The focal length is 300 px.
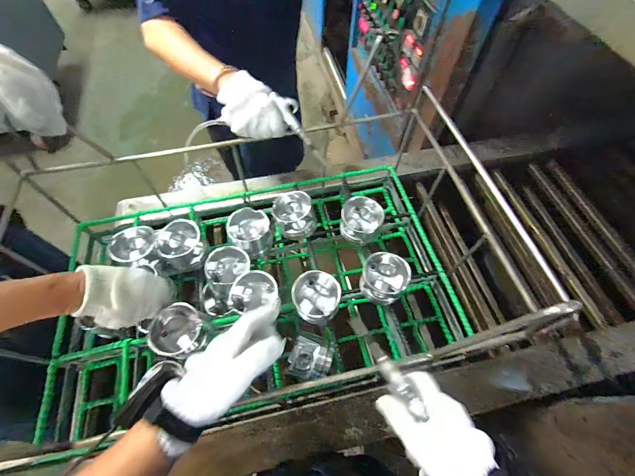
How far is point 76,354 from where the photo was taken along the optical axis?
57.7 centimetres

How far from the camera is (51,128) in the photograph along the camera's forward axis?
1.503ft

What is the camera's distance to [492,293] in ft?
2.63

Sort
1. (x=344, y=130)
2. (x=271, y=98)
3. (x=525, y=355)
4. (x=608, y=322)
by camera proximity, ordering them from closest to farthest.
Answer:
1. (x=271, y=98)
2. (x=525, y=355)
3. (x=608, y=322)
4. (x=344, y=130)

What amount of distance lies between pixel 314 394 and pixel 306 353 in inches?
4.16

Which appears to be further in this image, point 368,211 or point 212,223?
point 212,223

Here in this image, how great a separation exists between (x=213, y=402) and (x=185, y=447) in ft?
0.16

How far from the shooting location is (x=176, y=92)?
2.48 metres

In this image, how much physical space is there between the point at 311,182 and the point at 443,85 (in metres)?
0.42

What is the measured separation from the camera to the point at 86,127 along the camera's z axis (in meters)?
1.98

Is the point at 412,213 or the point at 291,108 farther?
the point at 412,213

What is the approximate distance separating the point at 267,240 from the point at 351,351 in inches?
12.10

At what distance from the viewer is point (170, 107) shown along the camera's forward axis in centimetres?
234.0

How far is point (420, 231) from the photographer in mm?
704

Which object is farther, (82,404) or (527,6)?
(527,6)

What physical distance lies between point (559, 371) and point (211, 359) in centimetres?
70.4

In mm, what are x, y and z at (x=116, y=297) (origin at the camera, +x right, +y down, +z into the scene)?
(-324, 95, 481)

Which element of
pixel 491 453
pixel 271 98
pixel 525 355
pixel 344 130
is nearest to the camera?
pixel 491 453

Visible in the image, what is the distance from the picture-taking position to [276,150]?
3.437 ft

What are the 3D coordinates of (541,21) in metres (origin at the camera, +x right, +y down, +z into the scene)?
(0.559, -0.541, 0.745)

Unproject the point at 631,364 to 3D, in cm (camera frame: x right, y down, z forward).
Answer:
(65.0, 26.2, 61.9)

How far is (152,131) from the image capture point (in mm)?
2129

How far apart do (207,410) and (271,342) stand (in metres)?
0.10
